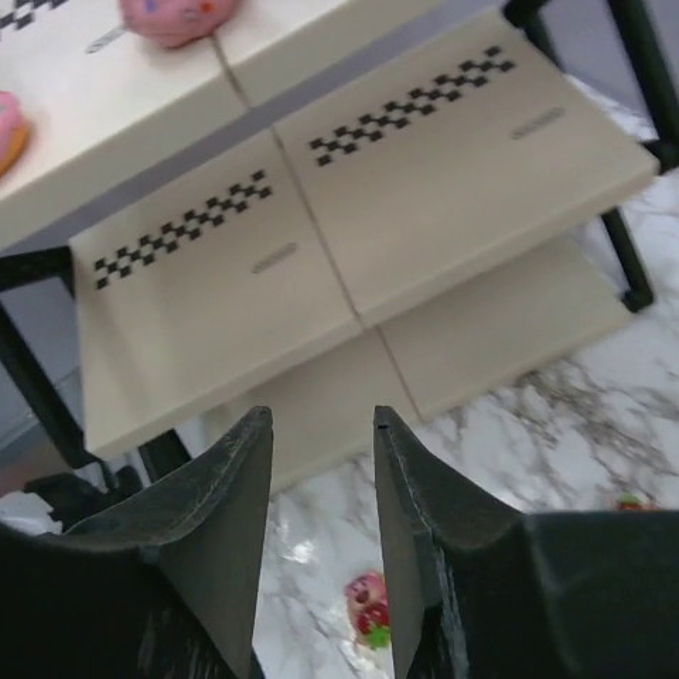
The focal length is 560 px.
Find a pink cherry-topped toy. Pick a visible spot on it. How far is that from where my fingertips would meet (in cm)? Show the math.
Where the fingertips would meet: pixel (321, 416), depth ≈ 14.9 cm
Pink cherry-topped toy: pixel (169, 21), depth ≈ 22.7 cm
Forward = object depth − fingertip depth = 22.7 − 14.9 = 7.8 cm
Right of the fingertips ≈ -6.6 cm
Down from the fingertips ≈ -15.2 cm
Straight-line distance = √(forward² + right² + down²) = √(7.8² + (-6.6)² + (-15.2)²) = 18.3 cm
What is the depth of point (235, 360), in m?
0.413
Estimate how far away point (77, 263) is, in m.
0.531
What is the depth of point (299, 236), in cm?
45.1
